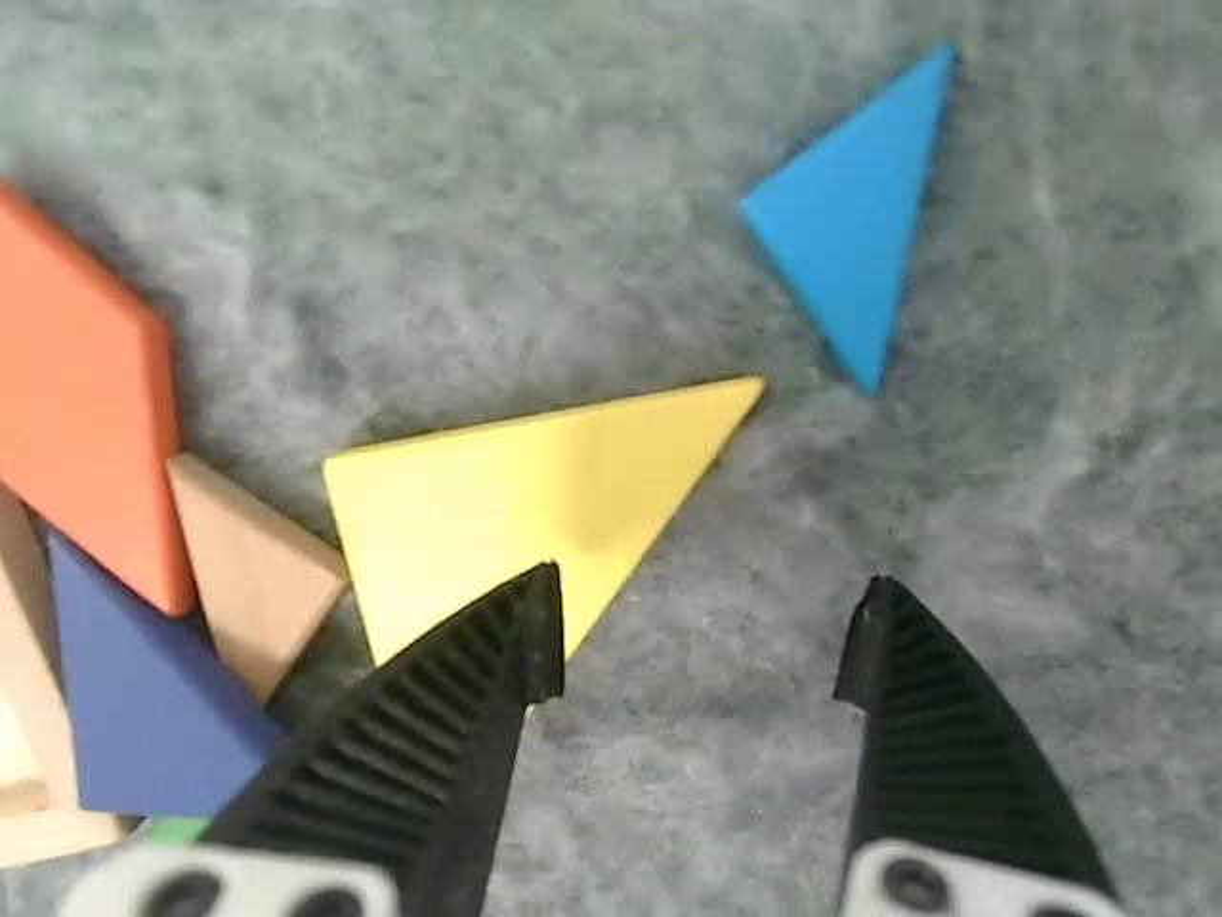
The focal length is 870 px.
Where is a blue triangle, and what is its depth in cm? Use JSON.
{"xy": [860, 211], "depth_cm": 12.3}
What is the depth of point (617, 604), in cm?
14.6
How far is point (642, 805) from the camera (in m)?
0.153
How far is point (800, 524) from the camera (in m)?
0.140
